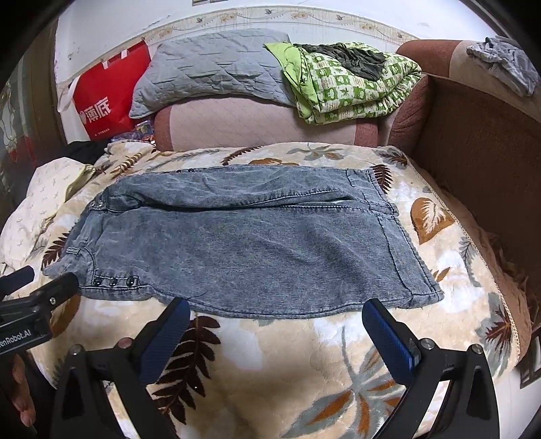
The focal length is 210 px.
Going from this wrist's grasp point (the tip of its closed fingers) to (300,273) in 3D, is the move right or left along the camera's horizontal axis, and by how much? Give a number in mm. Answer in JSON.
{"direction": "right", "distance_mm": 31}

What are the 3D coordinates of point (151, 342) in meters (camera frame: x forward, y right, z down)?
(0.064, -0.048, 0.041)

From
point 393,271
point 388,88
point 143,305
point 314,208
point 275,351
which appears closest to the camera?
point 275,351

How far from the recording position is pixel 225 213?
31.2cm

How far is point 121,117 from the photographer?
51.5cm

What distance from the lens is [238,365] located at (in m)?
0.175

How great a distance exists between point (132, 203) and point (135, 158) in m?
0.354

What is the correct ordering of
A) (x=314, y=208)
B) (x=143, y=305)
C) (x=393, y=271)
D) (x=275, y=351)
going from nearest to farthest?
(x=275, y=351) → (x=143, y=305) → (x=393, y=271) → (x=314, y=208)

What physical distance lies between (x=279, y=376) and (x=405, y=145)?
2.597ft

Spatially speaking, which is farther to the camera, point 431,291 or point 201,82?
point 201,82

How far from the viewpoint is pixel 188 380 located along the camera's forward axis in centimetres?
15.8

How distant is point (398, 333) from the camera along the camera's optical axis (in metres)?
0.070

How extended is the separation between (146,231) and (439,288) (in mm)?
444

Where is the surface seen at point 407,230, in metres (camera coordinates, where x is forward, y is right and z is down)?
(0.316, 0.239, -0.013)

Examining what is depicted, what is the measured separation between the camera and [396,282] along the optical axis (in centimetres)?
22.7

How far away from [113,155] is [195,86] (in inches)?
15.67

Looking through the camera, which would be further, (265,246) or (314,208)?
(314,208)

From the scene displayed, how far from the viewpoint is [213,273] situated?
0.245 m

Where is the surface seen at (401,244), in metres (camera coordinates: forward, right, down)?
(0.274, 0.193, 0.010)

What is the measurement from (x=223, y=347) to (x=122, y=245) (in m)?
0.219

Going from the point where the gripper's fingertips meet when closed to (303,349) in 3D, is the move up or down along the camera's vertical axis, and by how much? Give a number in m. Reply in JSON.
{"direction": "down", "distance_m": 0.077}

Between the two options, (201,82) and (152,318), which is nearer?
(152,318)

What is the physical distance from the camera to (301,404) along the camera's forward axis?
0.146 m

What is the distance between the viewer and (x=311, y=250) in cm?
27.0

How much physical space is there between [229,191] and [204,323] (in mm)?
222

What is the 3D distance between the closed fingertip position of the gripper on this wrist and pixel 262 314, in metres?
0.099

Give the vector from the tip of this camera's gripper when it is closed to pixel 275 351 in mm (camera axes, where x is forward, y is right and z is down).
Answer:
(57, 1, 78)
